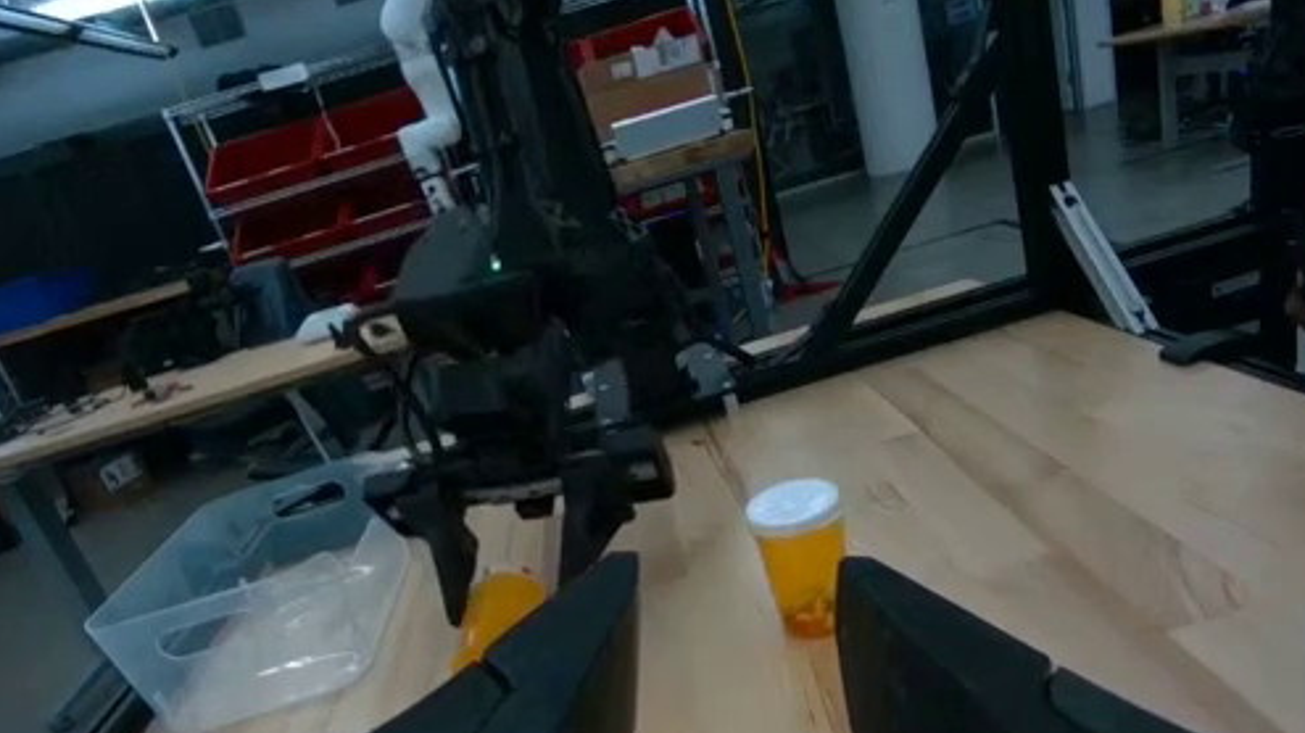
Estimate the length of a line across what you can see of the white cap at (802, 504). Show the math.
True span ≈ 4.3 cm
Endpoints: (747, 519), (837, 496)
Apparent span = √((837 - 747)² + (519 - 496)²) = 93 px
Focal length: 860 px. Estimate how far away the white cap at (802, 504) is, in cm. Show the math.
Distance from the camera = focal length × true span / apparent span = 860 × 4.3 / 93 = 39.8 cm
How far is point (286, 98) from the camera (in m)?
4.175
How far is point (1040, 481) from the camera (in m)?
0.502
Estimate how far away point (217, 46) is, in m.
4.323
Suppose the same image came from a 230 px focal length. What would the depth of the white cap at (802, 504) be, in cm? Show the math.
Distance from the camera = focal length × true span / apparent span = 230 × 4.3 / 93 = 10.6 cm
